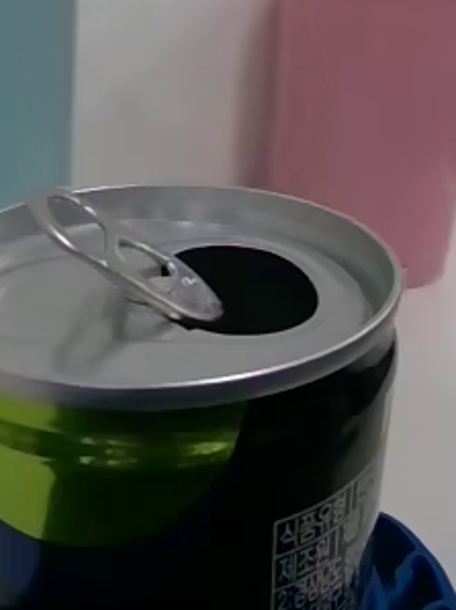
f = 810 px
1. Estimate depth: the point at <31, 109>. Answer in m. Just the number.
0.358
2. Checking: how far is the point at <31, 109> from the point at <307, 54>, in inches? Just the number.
11.0
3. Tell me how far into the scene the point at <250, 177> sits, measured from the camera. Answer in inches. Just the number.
26.9
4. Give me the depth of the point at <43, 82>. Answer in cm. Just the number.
35.9
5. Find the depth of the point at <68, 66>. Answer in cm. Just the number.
38.6
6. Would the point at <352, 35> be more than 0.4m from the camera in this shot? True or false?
True
